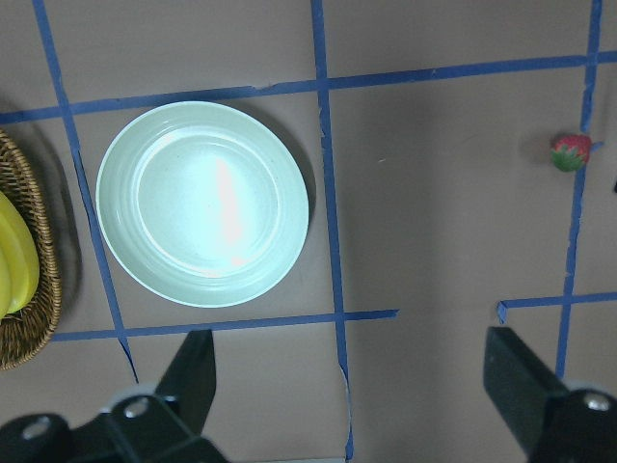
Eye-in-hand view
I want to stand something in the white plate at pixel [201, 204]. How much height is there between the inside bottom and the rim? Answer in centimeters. 1.6
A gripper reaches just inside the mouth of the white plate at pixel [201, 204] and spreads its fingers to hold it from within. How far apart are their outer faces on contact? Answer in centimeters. 18.7
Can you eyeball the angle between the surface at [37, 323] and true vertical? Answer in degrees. 56
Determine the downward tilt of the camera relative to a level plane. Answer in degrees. 71
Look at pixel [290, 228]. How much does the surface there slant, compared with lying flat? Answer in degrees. 21
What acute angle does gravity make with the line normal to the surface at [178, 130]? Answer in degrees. 18
